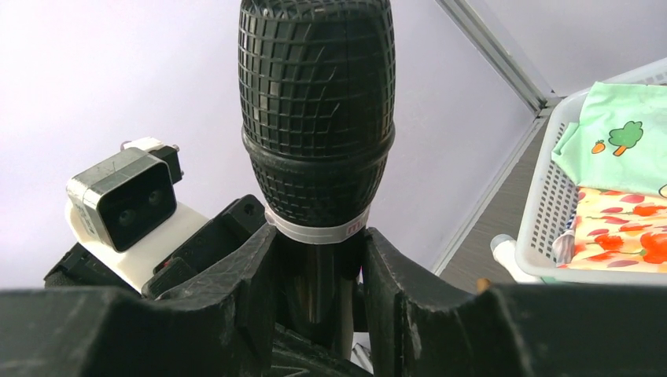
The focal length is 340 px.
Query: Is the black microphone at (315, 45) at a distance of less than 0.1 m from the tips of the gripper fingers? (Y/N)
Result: Y.
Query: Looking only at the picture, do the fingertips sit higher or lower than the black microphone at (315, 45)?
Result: Lower.
